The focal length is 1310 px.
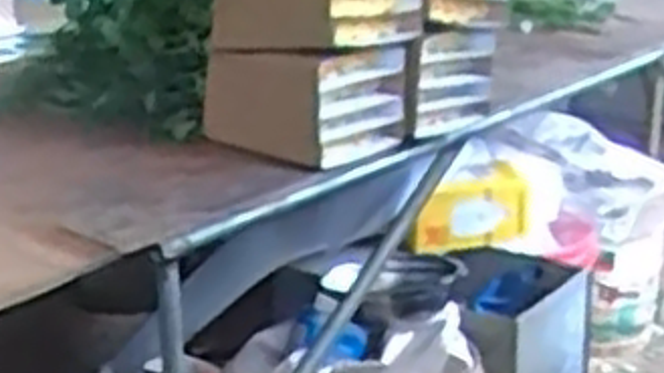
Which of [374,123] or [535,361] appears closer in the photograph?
[374,123]

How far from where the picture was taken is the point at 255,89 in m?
1.561

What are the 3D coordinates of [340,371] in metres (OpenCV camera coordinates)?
(0.011, 0.248, 1.741)

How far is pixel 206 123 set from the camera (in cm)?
161.8

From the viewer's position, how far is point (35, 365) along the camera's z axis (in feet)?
7.580

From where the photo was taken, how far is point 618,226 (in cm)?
247.8

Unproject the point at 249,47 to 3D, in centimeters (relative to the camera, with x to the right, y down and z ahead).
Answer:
(-9.8, -16.5, 155.0)

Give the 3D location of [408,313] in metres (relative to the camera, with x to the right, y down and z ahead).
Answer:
(0.110, 0.182, 1.874)

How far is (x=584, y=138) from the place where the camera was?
2.563 m

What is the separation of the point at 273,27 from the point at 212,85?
0.523 ft

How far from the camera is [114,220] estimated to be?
1.379 m

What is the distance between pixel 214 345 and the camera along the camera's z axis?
221.3cm

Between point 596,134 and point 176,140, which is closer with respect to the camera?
point 176,140

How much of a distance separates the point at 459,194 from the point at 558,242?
0.830ft

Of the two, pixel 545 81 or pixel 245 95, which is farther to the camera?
pixel 545 81

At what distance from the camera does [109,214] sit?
4.569 ft

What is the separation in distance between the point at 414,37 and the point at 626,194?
973 mm

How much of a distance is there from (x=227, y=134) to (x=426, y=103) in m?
0.252

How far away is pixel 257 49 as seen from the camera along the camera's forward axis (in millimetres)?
1545

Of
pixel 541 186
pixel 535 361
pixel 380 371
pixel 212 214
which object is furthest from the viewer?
pixel 541 186

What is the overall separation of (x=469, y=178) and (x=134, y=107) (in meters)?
0.751

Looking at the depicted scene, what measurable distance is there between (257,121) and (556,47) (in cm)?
81.9

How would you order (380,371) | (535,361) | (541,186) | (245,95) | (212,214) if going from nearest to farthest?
(212,214) → (245,95) → (380,371) → (535,361) → (541,186)
